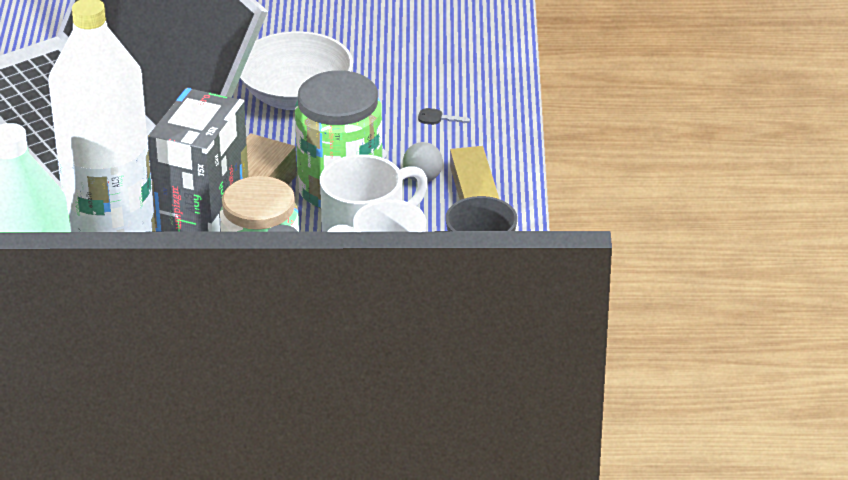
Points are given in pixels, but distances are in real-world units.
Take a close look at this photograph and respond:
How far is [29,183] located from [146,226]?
0.294 metres

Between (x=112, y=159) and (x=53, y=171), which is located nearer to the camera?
(x=112, y=159)

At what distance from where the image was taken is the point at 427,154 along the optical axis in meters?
2.593

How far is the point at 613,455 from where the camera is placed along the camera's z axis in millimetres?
3501

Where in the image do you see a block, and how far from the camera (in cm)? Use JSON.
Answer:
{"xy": [472, 172], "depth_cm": 259.5}

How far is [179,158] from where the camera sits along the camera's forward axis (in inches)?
95.47

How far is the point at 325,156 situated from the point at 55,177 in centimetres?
29.9

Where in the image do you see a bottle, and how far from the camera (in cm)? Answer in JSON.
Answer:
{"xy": [101, 129], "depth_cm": 235.2}

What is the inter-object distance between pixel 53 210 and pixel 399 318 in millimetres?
473

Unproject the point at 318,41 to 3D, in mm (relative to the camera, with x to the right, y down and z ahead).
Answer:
(-118, -222, 2771)

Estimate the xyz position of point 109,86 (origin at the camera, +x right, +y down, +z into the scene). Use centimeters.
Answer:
(-29.7, -14.5, 233.3)

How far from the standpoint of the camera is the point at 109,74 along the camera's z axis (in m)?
2.332

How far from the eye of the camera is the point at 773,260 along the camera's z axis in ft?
12.628

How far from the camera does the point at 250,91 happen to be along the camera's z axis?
2706mm

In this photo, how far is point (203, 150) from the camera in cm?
240.7

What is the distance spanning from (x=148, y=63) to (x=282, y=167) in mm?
213

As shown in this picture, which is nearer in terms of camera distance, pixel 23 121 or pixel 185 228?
pixel 185 228

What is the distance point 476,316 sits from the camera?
1.837 metres

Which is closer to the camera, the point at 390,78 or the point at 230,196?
the point at 230,196
